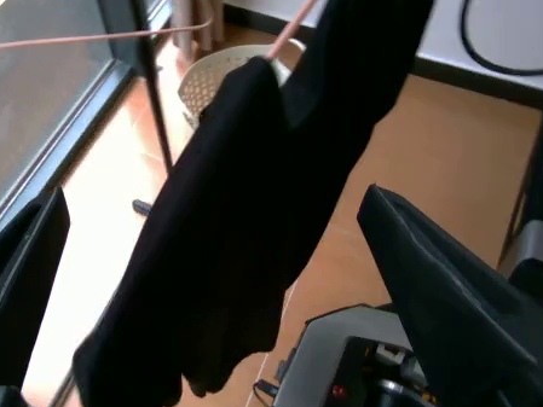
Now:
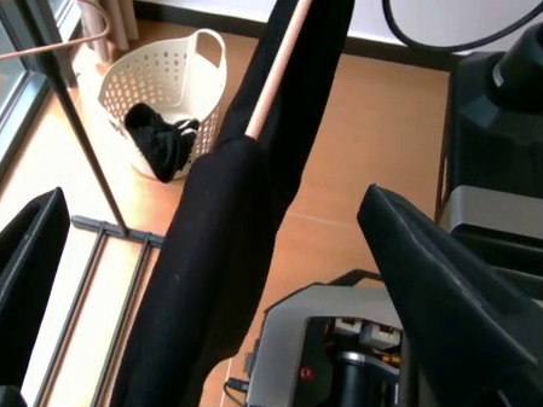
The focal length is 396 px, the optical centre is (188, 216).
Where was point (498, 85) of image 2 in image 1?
out of view
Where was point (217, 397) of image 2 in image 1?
[243, 397]
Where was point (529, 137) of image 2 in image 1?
out of view
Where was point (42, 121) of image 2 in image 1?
[121, 107]
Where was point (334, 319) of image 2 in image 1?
[376, 344]
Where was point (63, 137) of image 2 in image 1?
[135, 125]
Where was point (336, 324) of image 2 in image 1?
[378, 350]
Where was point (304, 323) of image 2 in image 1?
[343, 341]
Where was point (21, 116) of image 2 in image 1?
[102, 100]
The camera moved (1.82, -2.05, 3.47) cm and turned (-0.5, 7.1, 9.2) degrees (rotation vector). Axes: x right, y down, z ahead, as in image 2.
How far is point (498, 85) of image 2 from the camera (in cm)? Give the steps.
Same point in image 1: out of view, so can't triangulate
Estimated depth ≈ 47.3 cm
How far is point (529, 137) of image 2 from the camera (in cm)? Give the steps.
Same point in image 1: out of view, so can't triangulate
Estimated depth ≈ 45.9 cm
